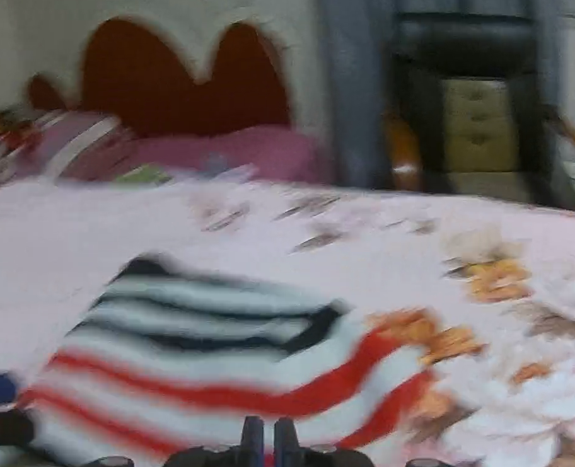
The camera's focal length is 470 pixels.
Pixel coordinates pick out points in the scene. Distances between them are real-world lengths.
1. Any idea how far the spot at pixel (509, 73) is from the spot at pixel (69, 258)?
125.6 cm
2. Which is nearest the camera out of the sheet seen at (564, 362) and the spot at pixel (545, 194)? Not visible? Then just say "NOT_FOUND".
the sheet seen at (564, 362)
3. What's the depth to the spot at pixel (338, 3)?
138.2 cm
